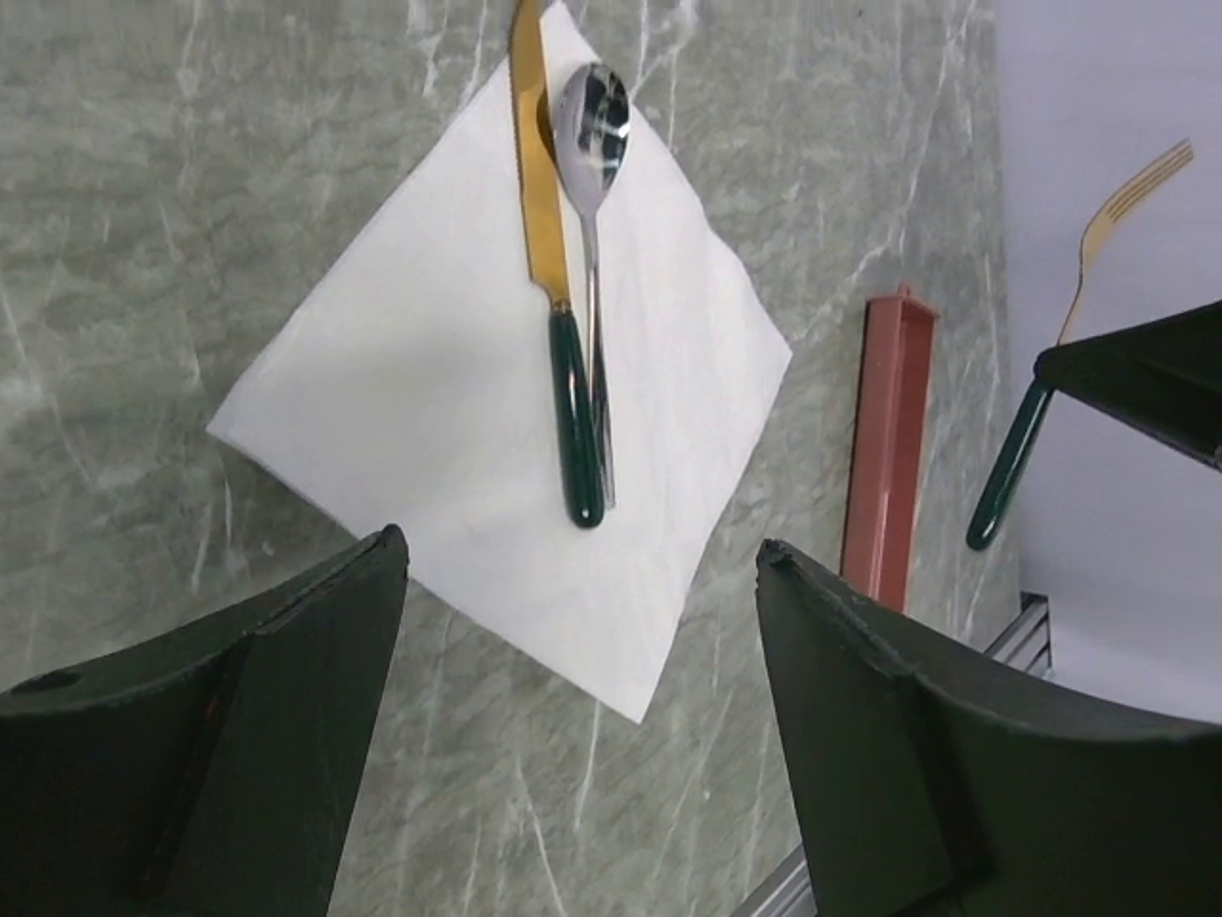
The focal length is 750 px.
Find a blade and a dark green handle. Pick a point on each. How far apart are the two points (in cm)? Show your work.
Blade: at (527, 75), depth ≈ 26.7 cm
Dark green handle: at (575, 425), depth ≈ 28.2 cm
Offset in the image plane ≈ 12.6 cm
Depth offset = 28.2 - 26.7 = 1.5 cm
Distance = sqrt(offset in the image plane^2 + depth offset^2) = sqrt(12.6^2 + 1.5^2) = 12.7 cm
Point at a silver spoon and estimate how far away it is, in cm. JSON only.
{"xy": [592, 109], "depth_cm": 27.0}
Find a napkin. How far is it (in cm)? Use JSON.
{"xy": [396, 402], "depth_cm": 24.1}
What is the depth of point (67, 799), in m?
0.06
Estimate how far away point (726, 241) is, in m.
0.35
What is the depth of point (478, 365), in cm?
26.1
